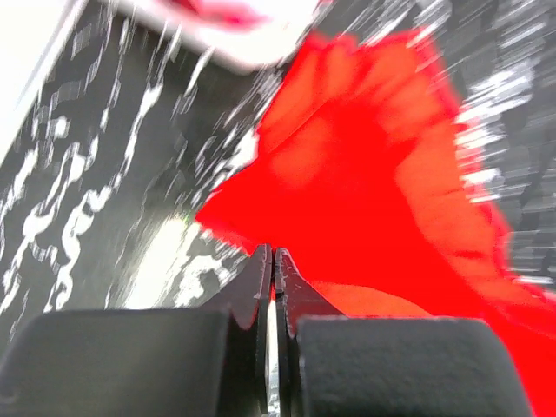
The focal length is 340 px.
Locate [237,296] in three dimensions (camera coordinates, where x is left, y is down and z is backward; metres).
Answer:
(0.011, 0.023, -0.091)

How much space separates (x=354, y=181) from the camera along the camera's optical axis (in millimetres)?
389

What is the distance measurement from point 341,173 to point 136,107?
244 mm

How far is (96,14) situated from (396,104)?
36.0cm

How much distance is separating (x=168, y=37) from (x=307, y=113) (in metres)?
0.183

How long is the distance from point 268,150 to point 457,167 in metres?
0.232

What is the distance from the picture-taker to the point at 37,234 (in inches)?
14.10

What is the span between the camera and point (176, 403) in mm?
38

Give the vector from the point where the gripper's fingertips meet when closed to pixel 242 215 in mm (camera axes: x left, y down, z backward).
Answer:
(39, -15, -228)

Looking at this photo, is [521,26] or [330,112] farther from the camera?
[521,26]

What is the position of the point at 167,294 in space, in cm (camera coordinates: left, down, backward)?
(12.3, 9.2, -37.2)

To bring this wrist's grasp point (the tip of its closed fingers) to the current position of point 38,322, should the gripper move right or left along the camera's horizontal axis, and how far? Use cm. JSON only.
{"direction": "left", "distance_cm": 2.3}

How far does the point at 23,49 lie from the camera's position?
0.366m

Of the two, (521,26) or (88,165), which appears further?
(521,26)

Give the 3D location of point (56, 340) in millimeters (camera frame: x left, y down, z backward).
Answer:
(21, 12, -32)

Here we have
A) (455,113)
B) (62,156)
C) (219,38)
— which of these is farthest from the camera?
(455,113)

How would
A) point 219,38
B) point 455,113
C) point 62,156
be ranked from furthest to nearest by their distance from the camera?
1. point 455,113
2. point 62,156
3. point 219,38

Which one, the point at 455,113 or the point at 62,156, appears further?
the point at 455,113

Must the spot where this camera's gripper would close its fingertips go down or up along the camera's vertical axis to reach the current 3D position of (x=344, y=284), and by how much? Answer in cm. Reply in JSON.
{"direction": "down", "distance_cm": 6.1}

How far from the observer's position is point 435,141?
0.408 m

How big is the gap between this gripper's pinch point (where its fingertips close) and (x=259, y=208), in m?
0.231

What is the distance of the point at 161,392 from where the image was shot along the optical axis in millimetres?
36

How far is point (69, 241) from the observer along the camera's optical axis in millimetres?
362

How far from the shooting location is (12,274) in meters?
0.353

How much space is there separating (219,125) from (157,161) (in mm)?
80

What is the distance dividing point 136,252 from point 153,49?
0.231 metres

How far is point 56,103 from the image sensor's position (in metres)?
0.368
